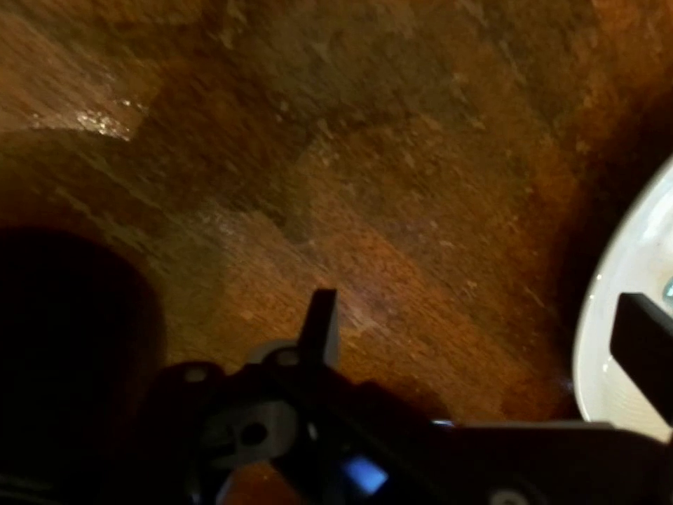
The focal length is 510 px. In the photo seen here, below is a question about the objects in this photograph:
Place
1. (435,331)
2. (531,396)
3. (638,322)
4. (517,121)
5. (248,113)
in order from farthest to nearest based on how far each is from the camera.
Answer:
1. (531,396)
2. (435,331)
3. (517,121)
4. (248,113)
5. (638,322)

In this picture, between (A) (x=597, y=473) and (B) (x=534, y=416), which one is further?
(B) (x=534, y=416)

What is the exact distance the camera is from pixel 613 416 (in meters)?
0.258

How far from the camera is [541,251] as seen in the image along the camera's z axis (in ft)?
0.735

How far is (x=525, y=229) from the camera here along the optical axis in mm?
216

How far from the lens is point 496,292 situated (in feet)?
0.745

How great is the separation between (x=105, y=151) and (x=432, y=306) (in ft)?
0.448

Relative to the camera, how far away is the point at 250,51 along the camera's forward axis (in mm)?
156

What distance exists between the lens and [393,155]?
184 millimetres

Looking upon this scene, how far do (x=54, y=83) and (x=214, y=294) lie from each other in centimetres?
8.1

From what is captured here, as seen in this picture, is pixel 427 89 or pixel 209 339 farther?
pixel 209 339

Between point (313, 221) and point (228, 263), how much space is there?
0.033 meters

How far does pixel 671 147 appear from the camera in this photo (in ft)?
0.715

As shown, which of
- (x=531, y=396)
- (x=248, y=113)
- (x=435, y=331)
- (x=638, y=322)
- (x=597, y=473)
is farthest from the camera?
(x=531, y=396)

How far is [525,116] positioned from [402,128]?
0.051 meters

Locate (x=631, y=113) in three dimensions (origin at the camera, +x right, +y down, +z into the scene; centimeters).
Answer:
(12.2, -5.7, 20.4)

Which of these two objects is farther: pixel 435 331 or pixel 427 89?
pixel 435 331

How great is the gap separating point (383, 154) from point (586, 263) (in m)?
0.121

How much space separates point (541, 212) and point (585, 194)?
0.072 feet

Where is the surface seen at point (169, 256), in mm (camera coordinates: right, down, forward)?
(-56, 1, 178)

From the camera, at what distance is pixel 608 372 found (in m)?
0.248

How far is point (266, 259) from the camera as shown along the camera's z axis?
18.9cm

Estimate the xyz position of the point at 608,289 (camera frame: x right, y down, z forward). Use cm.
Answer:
(11.3, 1.5, 20.6)
